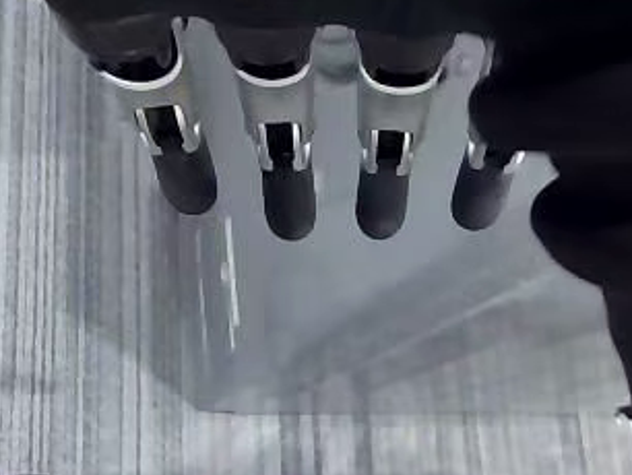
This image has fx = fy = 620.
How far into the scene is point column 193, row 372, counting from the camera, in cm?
60.8 cm

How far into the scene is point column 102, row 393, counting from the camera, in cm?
58.1 cm

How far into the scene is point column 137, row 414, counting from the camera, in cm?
58.2 cm

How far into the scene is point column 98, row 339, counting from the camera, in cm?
59.7 cm

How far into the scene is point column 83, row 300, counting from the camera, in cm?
60.6 cm

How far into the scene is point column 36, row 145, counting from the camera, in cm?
64.7 cm

